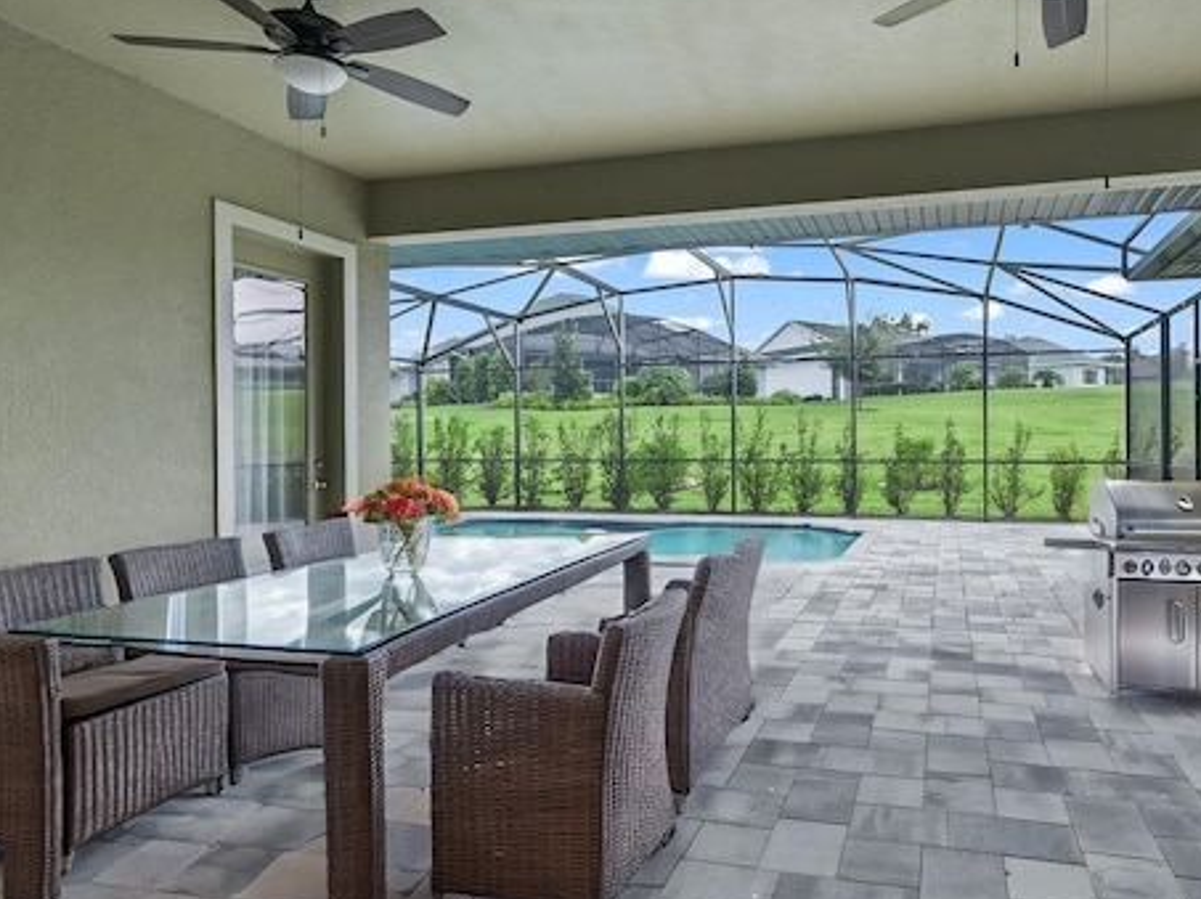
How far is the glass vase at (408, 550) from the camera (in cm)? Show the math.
Edges: (406, 522), (406, 574)
True span ≈ 19.3 cm
Span in the image = 574 − 522 = 52 px
Focal length ≈ 830 px
Distance from the camera = focal length × true span ÷ span in the image = 830 × 19.3 ÷ 52 = 308.1 cm
